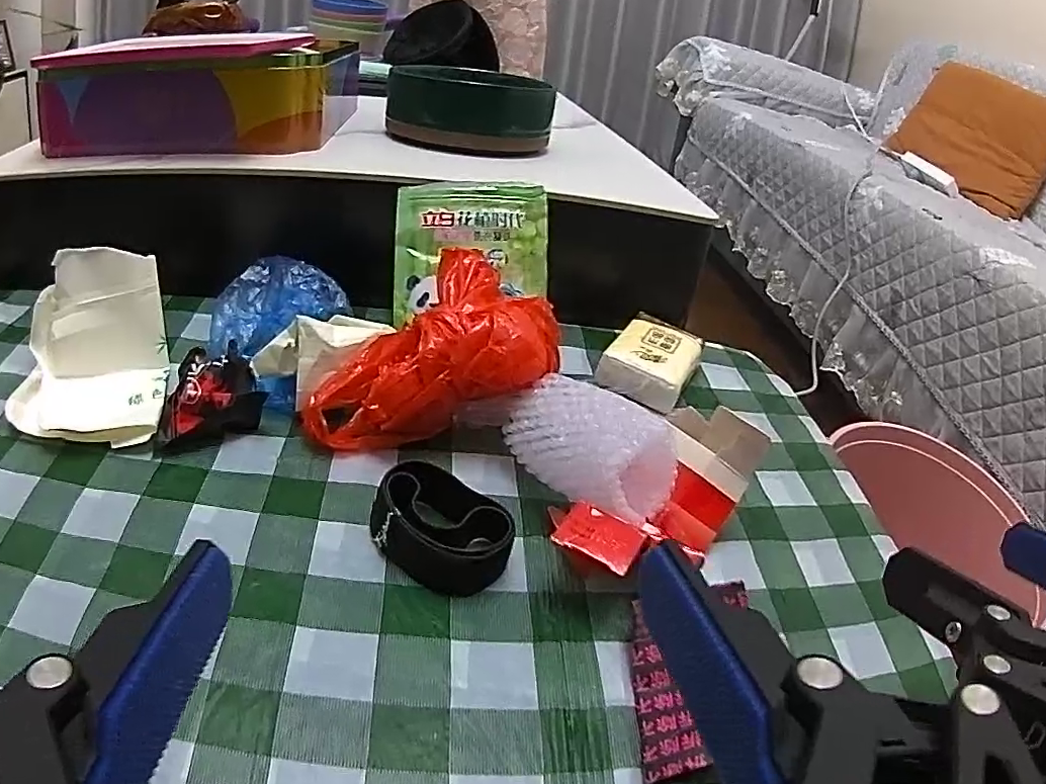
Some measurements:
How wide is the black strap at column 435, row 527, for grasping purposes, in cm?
6.0 cm
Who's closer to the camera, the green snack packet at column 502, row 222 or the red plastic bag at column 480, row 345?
the red plastic bag
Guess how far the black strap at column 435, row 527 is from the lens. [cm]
25.0 cm
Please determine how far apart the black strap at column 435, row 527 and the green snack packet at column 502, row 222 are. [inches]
8.5 in
